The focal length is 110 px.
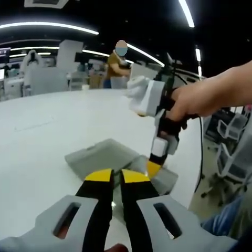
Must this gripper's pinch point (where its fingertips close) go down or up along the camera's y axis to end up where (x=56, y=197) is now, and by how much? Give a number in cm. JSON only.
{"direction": "down", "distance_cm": 10.8}

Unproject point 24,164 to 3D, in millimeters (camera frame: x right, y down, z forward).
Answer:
(-271, 110, 197)

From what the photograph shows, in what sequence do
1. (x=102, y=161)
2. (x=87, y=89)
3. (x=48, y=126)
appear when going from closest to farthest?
1. (x=102, y=161)
2. (x=48, y=126)
3. (x=87, y=89)

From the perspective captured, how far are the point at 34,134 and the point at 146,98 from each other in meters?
0.41

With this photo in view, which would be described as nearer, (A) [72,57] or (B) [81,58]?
(B) [81,58]

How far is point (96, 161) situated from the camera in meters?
0.27

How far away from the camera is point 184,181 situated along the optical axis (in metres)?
0.28

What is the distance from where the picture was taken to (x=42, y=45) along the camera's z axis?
9.238 feet

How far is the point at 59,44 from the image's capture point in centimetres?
313.7

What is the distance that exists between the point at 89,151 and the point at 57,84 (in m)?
1.12

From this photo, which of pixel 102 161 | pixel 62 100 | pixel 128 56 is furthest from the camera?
pixel 128 56

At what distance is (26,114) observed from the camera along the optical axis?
0.42 metres

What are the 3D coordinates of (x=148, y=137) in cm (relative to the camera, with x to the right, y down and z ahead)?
(9.7, 4.9, 47.5)

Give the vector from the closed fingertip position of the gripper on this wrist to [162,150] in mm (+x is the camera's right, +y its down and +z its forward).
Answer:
(83, 0, 71)

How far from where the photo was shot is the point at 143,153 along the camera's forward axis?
0.37 metres

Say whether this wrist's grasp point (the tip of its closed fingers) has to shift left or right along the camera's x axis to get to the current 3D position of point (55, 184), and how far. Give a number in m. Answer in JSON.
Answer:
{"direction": "left", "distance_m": 0.143}

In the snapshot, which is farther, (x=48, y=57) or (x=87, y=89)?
(x=48, y=57)

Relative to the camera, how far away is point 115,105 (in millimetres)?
792

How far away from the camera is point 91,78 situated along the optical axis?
12.674 ft

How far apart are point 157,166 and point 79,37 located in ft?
17.99

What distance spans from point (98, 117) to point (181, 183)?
1.544 ft

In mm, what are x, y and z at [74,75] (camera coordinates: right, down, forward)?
(-1372, -1367, 2556)

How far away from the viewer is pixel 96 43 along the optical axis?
3969 millimetres

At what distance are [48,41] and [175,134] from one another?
221.59 inches

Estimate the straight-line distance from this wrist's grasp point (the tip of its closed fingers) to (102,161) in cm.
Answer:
16.6

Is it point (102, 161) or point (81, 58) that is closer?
point (102, 161)

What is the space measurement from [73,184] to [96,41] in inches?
218.32
